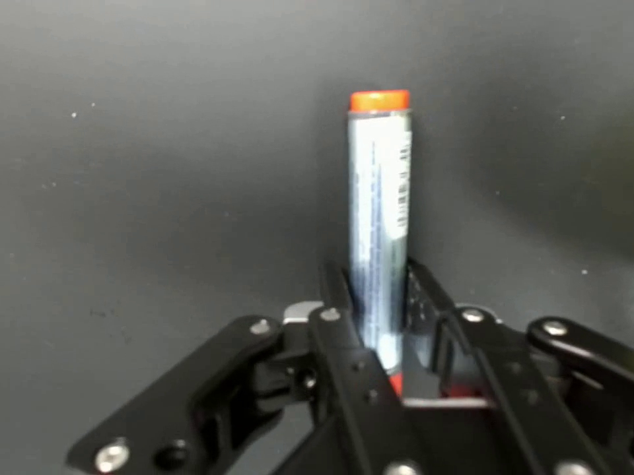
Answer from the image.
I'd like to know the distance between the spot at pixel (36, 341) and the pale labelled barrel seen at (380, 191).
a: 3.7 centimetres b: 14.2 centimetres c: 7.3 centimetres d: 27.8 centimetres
b
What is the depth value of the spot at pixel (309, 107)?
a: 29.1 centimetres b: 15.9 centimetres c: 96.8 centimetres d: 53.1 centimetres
b
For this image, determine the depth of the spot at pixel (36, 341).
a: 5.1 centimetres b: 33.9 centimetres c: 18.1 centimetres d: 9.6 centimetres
c
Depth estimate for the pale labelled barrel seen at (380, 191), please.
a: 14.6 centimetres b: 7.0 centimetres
a
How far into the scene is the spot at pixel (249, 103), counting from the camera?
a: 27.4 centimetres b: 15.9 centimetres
b
